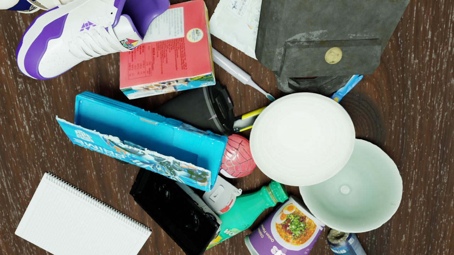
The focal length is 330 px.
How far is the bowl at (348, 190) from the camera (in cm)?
60.1
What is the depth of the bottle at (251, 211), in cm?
63.1
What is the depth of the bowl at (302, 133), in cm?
57.8
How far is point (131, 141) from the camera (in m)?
0.452
